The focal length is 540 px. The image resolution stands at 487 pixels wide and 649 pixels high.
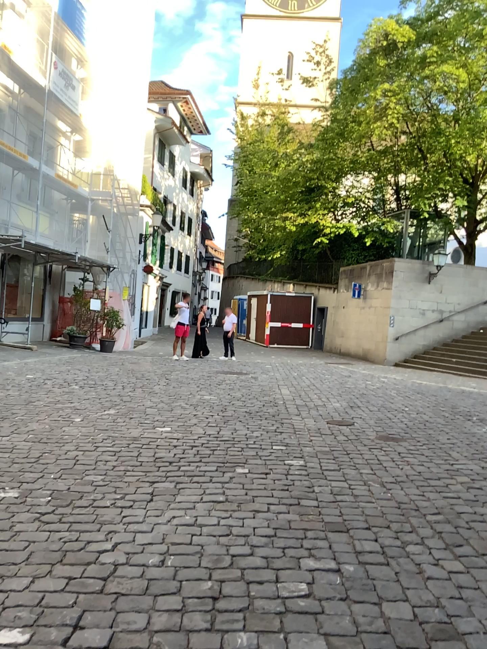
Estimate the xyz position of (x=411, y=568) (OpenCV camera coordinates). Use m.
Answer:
(0.87, 1.29, 2.79)

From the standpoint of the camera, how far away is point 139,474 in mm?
4137

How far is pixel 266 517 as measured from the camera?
133 inches

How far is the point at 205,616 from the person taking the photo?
7.38 ft

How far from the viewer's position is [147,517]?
3.28 meters

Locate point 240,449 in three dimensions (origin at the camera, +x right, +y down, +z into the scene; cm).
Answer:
(-1, 121, 497)

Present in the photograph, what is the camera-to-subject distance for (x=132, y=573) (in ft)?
8.46

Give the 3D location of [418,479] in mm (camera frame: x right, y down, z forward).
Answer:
(1414, 1300, 4336)

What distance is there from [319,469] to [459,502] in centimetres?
110

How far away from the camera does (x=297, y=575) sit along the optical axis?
104 inches

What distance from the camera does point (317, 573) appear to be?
2.67 metres

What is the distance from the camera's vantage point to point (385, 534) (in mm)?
3199

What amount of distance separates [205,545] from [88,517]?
31.2 inches

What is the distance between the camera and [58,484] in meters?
3.82
